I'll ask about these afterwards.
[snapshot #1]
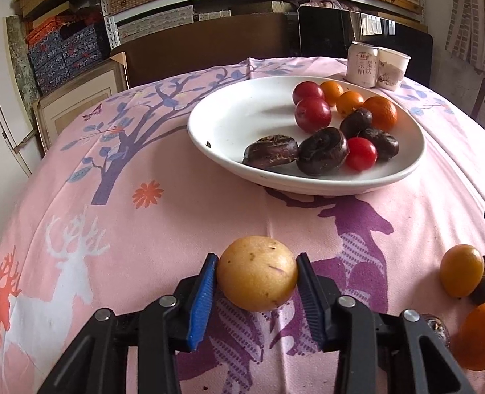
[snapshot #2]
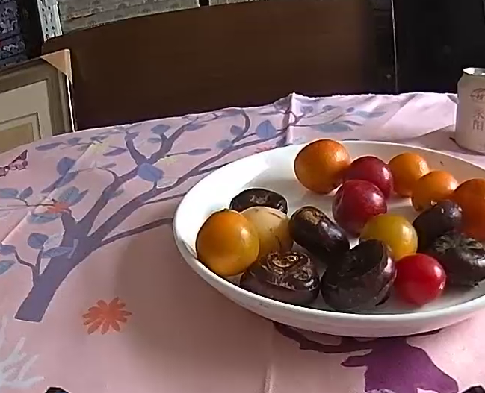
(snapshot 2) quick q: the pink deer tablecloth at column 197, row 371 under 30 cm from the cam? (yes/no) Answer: yes
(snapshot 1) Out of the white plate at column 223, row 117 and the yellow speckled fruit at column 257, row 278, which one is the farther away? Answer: white plate
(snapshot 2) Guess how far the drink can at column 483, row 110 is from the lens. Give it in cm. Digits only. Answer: 44.6
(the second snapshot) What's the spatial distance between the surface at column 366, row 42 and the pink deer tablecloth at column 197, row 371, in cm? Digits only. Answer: 112.5
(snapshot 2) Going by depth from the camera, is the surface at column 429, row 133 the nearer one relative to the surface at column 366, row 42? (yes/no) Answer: yes
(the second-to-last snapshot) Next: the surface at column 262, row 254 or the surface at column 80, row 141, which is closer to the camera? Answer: surface at column 262, row 254
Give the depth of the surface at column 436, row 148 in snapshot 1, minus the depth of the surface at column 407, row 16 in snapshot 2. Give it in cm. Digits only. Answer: -86.2
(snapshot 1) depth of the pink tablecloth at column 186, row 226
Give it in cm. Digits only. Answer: 16.6
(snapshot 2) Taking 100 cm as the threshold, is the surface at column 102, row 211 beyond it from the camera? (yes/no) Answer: no
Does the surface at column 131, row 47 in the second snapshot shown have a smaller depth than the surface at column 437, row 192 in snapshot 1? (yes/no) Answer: no
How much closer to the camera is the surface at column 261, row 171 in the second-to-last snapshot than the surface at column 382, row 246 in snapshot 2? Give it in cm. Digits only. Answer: 10.0
